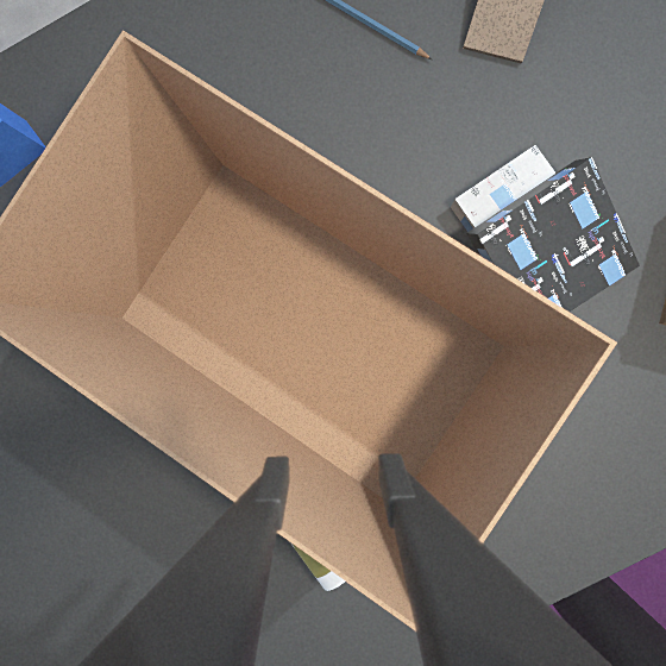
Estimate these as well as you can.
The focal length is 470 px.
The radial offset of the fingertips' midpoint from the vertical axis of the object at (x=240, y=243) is 7.4 centimeters.
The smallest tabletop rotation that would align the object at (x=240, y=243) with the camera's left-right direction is 34°.
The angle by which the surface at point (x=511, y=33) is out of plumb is 73°.
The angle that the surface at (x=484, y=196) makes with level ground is 0°.
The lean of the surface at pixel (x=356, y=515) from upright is 0°.
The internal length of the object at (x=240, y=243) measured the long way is 35.3 centimeters.
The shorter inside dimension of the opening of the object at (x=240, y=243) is 19.9 centimeters.
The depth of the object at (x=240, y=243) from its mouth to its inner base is 20.8 centimeters.
